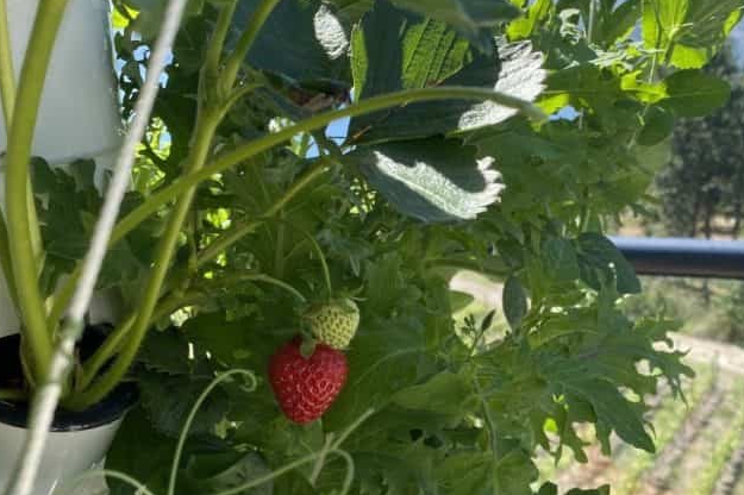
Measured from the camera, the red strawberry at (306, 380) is 26.4 inches away.
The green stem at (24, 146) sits 21.9 inches from the camera.
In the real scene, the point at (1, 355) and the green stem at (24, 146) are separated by 6.2 inches, point to point.
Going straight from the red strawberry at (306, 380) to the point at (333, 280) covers 2.7 inches.
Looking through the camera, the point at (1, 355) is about 27.0 inches away.
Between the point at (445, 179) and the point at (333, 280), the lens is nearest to the point at (445, 179).
